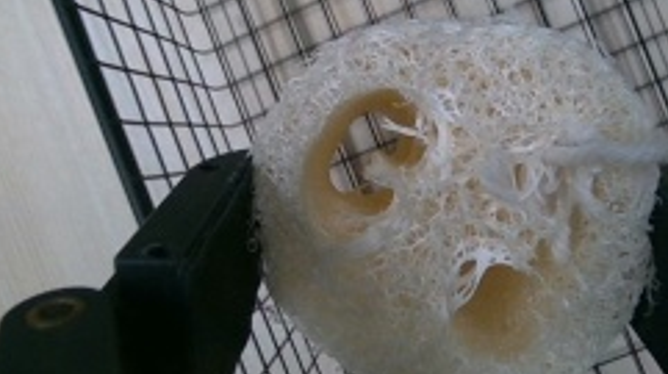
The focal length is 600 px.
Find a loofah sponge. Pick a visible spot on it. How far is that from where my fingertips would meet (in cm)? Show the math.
Where the fingertips would meet: pixel (423, 181), depth ≈ 11.2 cm
Loofah sponge: pixel (461, 270), depth ≈ 8.4 cm
Ahead = object depth − fingertip depth = 8.4 − 11.2 = -2.8 cm
Right of the fingertips ≈ 0.3 cm
Down from the fingertips ≈ 1.1 cm
Straight-line distance = √(ahead² + right² + down²) = √((-2.8)² + 0.3² + 1.1²) = 3.0 cm
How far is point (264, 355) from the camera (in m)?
0.204
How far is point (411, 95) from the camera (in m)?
0.084
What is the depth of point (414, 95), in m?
0.084
